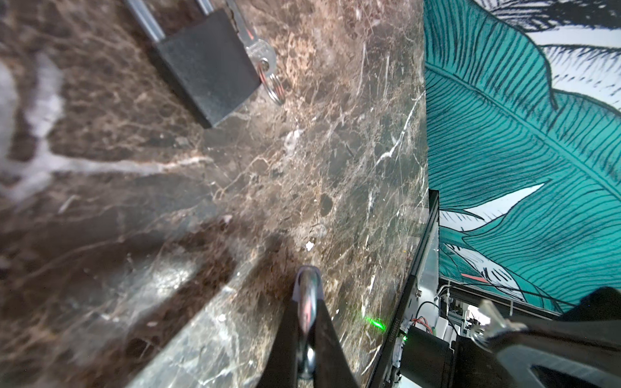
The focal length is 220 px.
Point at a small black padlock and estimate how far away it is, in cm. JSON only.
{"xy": [201, 59], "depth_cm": 7.5}
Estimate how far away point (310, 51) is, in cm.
13.2
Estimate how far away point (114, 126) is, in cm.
6.8
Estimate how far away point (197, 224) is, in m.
0.091
